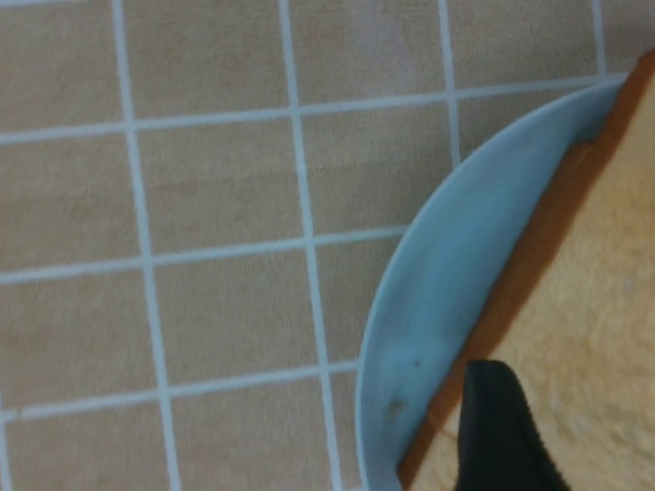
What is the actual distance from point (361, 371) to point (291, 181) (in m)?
0.06

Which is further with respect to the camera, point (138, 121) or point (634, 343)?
point (138, 121)

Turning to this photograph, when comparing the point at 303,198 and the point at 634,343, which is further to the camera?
the point at 303,198

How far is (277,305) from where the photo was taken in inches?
7.65

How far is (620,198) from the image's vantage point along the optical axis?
165 mm

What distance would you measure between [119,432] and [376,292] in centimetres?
9.0

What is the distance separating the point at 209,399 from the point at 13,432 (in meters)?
0.06

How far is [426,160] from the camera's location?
0.20 metres

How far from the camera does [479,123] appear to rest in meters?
0.20

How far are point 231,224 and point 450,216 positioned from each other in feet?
0.22

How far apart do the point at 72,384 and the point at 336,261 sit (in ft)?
0.29

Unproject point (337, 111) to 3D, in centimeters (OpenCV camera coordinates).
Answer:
(0.3, -4.2, 19.4)

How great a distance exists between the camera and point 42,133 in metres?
0.19

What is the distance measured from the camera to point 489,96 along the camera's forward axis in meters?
0.20

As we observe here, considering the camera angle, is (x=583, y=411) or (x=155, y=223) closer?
(x=583, y=411)

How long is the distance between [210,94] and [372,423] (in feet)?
0.36

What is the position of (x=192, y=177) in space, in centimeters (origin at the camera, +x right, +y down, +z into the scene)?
(-4.2, -2.1, 19.2)

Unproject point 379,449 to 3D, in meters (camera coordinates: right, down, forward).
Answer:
(0.015, 0.060, 0.180)

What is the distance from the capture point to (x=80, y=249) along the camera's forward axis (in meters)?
0.19

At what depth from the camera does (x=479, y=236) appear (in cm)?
19.1

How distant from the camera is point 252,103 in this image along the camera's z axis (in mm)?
193
